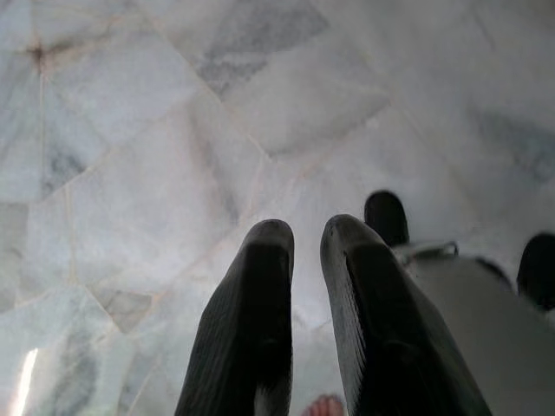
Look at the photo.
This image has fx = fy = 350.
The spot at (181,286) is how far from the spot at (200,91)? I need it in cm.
39.2 cm

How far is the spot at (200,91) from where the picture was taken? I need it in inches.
27.2 in

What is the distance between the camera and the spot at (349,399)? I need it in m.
0.070 m

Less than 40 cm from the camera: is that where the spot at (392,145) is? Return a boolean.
false

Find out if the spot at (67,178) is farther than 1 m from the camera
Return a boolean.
false

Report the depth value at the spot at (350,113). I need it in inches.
25.4 in

